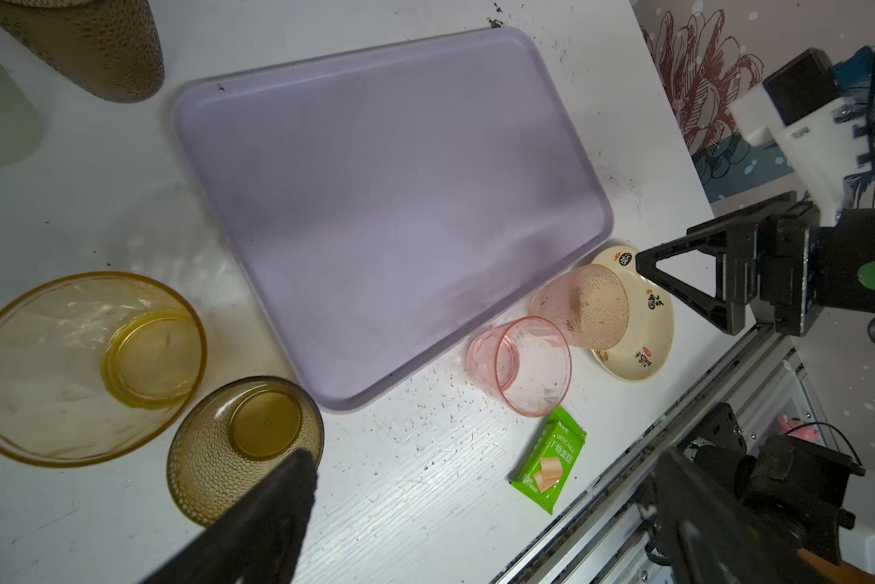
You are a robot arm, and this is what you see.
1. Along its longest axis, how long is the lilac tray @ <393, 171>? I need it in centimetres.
38.4 centimetres
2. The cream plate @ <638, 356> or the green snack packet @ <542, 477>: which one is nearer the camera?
The green snack packet
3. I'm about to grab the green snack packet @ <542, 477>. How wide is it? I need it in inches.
1.7 inches
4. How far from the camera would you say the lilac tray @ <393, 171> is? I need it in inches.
13.3 inches
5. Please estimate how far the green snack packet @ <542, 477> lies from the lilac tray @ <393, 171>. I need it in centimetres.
30.8 centimetres
